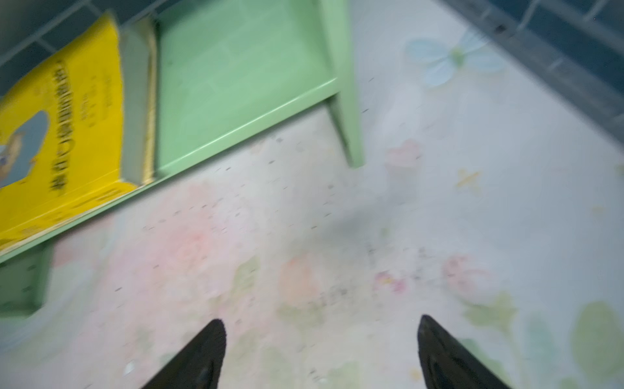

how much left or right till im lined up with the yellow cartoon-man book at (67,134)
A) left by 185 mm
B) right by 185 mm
A
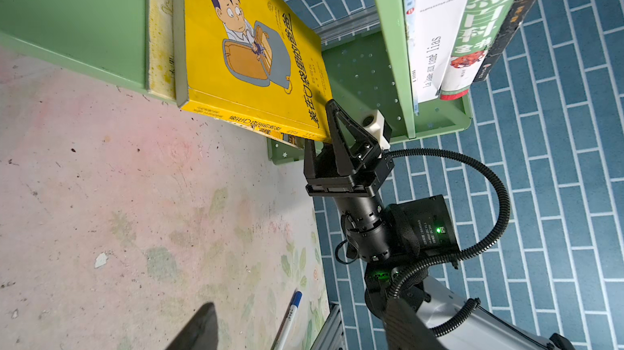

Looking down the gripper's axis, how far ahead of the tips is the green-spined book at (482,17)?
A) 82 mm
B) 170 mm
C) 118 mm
C
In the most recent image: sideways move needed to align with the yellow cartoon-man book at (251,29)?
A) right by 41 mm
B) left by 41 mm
B
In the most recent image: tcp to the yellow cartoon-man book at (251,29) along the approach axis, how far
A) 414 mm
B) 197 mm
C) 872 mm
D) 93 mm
B
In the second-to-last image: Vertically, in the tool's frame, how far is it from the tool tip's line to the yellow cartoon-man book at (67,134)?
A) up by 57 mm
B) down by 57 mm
A
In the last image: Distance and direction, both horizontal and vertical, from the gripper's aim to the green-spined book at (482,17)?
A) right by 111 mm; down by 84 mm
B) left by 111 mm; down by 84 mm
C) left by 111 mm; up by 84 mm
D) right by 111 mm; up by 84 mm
D
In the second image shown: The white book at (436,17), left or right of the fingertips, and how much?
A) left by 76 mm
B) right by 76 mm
B
